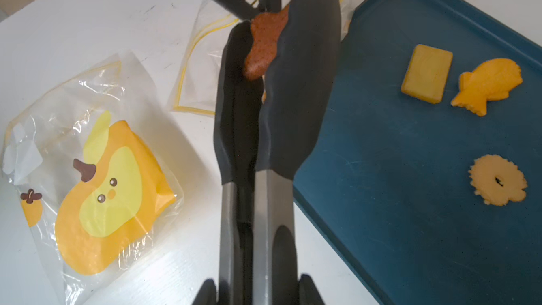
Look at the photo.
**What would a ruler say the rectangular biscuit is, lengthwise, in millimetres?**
The maximum extent of the rectangular biscuit is roughly 55 mm.

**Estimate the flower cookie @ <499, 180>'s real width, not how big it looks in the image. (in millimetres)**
From the image, the width of the flower cookie @ <499, 180> is estimated at 43 mm.

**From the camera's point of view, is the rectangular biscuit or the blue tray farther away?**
Comparing the blue tray with the rectangular biscuit, the object at greater depth is the rectangular biscuit.

